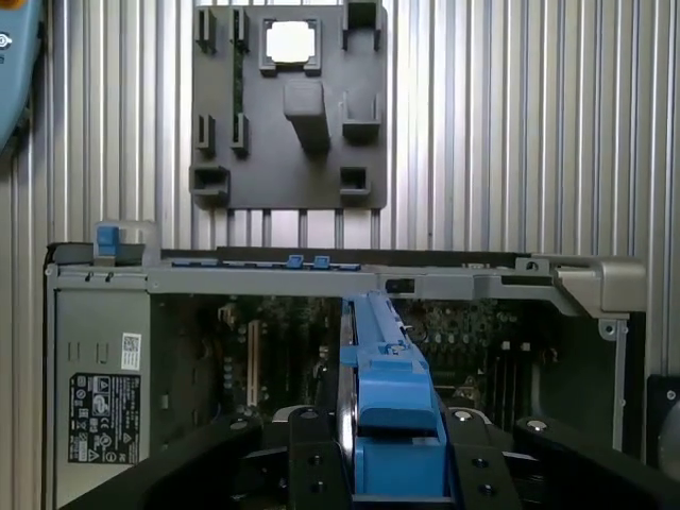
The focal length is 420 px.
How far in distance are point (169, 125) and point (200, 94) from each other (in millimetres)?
49

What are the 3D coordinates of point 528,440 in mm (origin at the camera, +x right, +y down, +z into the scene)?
(51, 48, 112)

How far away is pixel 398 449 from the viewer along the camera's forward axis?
0.102 metres

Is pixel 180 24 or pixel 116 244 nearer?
pixel 116 244

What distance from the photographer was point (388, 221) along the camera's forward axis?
1.486ft

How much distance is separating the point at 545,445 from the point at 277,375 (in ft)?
1.169

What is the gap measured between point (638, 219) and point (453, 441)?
18.27 inches

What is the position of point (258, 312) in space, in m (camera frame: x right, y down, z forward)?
(-0.083, 0.054, 0.436)

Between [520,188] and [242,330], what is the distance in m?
0.332

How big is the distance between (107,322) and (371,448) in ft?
0.833

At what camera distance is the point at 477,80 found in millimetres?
451

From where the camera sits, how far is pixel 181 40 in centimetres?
45.6

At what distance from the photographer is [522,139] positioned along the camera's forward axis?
45.5 centimetres

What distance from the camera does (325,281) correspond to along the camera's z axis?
0.285 metres

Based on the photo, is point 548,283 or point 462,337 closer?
point 548,283

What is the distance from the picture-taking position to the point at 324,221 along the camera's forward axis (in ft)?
1.489

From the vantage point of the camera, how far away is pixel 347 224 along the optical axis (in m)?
0.454

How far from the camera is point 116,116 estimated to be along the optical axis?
0.456 metres

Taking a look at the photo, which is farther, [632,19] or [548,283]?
[632,19]

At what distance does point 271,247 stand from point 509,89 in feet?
1.010

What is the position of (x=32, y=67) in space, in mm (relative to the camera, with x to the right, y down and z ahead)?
(-320, -202, 434)
